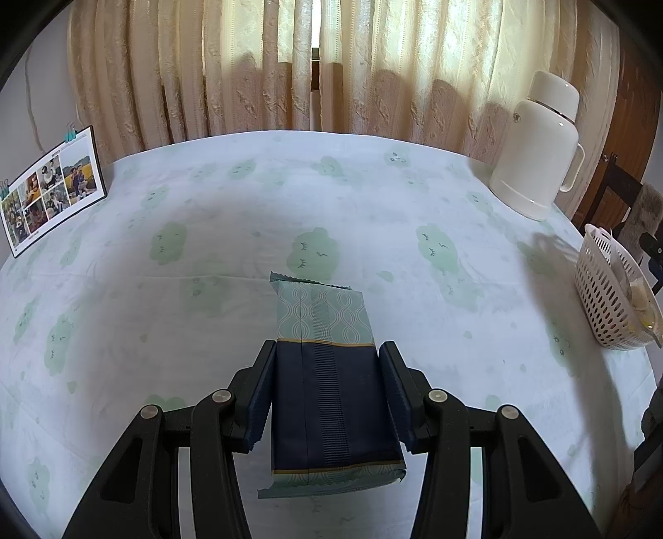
[INFO] distance camera to the spot at (127, 245): 0.217 meters.
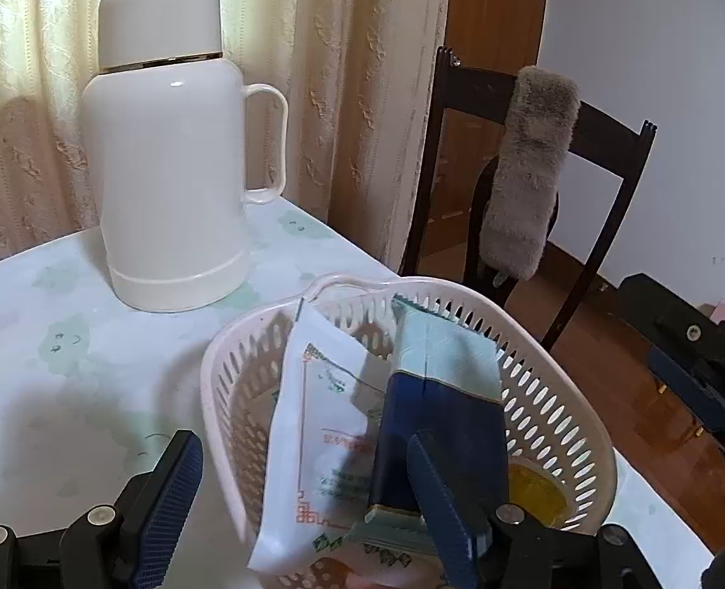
[INFO] distance camera to the white pouch at (318, 413): 0.134 meters.
